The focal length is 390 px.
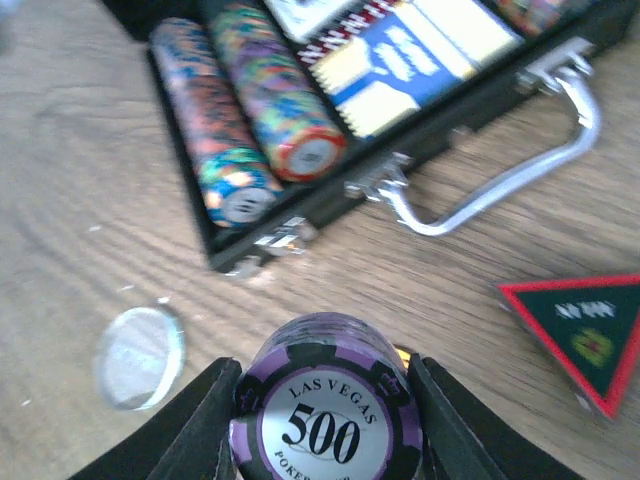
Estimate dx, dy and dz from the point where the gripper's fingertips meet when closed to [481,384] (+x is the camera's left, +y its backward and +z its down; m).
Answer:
(-0.071, -0.076, 0.029)

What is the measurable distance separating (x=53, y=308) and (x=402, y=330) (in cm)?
26.0

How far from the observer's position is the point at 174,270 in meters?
0.258

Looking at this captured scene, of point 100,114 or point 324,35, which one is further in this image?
point 100,114

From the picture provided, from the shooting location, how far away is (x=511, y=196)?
193 mm

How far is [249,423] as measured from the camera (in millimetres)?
78

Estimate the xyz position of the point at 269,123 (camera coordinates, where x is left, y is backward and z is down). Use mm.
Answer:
(26, -210, -63)

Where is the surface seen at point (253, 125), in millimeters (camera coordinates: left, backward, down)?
(38, -227, -67)

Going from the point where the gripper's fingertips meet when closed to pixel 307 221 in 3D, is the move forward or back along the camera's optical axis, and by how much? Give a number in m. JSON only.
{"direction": "forward", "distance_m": 0.111}

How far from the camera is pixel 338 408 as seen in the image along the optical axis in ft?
0.248

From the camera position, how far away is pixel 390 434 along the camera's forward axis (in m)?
0.075

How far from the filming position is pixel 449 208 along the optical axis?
0.663 feet

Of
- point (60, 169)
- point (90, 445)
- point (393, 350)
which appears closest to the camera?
point (393, 350)

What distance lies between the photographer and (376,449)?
0.075 metres

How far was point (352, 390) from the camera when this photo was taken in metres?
0.076

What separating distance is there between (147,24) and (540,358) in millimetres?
336

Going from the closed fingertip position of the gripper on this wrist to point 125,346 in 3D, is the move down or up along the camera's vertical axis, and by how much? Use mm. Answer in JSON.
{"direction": "down", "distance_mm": 35}

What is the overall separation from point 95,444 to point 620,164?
1.066 feet

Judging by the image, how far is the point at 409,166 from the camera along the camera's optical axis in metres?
0.206

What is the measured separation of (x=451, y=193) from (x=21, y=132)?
427 mm

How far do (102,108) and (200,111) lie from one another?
18.0cm

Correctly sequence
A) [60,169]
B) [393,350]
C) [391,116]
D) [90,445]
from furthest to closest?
[60,169], [90,445], [391,116], [393,350]

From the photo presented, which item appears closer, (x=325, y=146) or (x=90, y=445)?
(x=325, y=146)

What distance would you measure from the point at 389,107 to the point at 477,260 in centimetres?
9.0

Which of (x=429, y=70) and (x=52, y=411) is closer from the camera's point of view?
(x=429, y=70)

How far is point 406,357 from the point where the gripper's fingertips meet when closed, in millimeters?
98

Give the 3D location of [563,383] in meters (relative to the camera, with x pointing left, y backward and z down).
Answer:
(-0.102, -0.160, 0.060)
